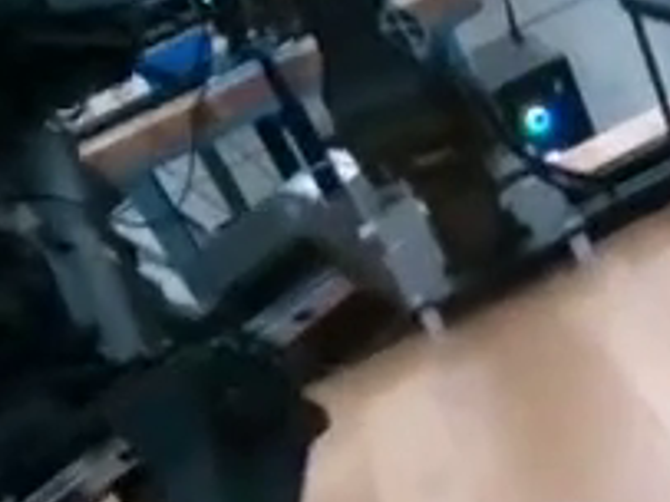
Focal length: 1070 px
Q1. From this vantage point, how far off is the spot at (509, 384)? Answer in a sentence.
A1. It's about 58.8cm away.

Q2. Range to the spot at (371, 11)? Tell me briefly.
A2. Approximately 62.5cm.

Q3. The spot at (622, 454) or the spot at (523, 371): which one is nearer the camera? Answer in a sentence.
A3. The spot at (622, 454) is the nearer one.

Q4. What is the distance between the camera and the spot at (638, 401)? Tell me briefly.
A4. Somewhere near 51.1cm.

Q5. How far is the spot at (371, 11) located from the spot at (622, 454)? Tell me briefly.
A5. Looks like 28.8cm.

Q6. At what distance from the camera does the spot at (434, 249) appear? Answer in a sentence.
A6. It's 70.4cm away.

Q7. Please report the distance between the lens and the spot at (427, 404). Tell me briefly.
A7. Roughly 61.5cm from the viewpoint.

